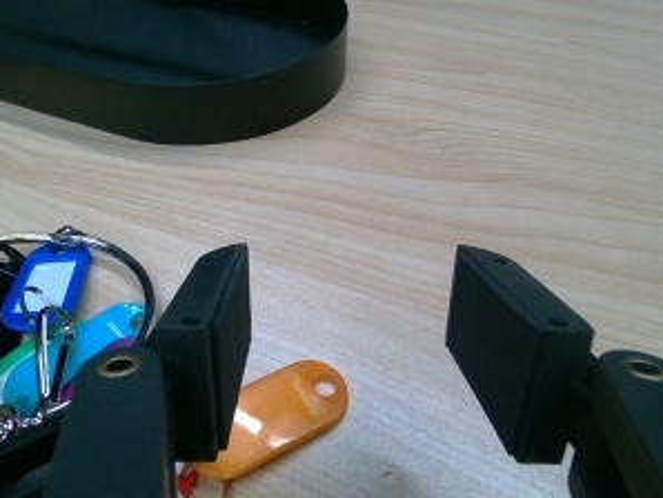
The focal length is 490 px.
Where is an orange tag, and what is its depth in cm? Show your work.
Pixel: (292, 403)
Endpoints: (249, 384), (284, 451)
Size in the image = sqrt((284 - 249)^2 + (451 - 384)^2) = 76 px
Actual size: about 2.1 cm
Depth = focal length * actual size / size in the image = 490 * 2.1 / 76 = 13.5 cm
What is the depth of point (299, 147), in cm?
22.5
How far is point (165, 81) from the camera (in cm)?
26.6
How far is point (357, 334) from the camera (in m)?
0.155
